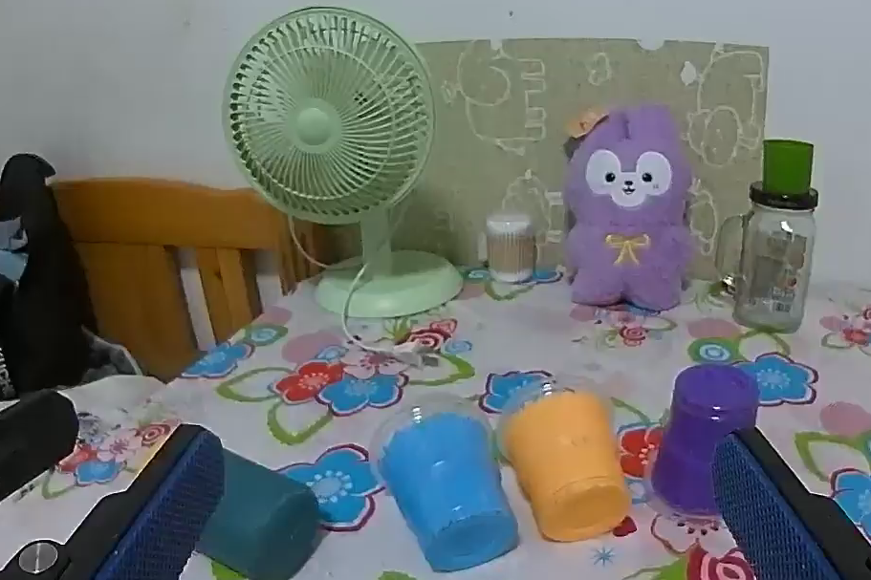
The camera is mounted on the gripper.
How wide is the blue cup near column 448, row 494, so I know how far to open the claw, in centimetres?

around 6.0 cm

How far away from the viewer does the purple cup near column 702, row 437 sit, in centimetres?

around 30.7 cm

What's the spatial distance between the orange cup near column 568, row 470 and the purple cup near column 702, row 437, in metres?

around 0.080 m

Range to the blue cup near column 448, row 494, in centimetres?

around 29.0 cm

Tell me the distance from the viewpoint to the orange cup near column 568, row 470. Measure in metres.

around 0.305 m

